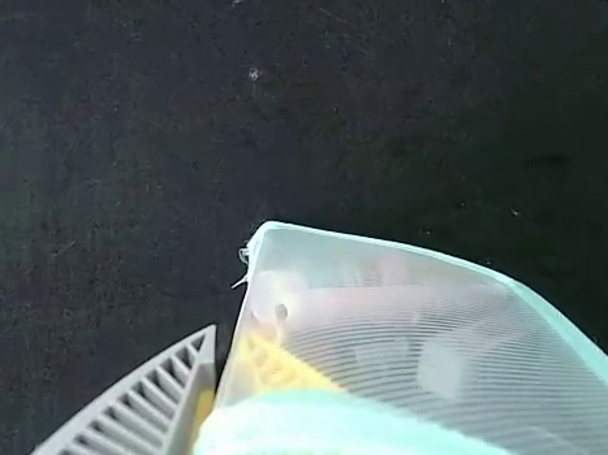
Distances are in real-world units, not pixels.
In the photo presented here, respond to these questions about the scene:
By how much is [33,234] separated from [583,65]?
240 mm

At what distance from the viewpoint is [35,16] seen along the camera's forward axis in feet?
0.82

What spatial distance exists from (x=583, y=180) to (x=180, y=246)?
16.9cm

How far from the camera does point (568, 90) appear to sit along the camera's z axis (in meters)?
0.26

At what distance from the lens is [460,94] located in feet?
0.84

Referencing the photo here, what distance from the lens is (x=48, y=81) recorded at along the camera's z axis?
24.8 centimetres

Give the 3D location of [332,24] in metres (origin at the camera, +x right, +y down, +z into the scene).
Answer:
(0.012, -0.086, 0.257)

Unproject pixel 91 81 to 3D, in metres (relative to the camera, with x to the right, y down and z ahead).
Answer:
(-0.090, -0.062, 0.249)

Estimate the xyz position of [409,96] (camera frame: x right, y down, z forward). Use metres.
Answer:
(0.044, -0.055, 0.255)

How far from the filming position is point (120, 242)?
24.2 centimetres

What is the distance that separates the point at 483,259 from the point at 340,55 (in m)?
0.10

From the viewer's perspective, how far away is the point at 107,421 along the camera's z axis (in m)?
0.09

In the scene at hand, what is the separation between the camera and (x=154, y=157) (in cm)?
24.6

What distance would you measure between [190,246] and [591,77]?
0.18 m

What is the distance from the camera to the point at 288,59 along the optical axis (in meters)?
0.25

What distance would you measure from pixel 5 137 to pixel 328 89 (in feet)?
0.45

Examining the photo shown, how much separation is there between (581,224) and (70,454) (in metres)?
0.23

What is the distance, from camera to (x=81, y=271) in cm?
24.0
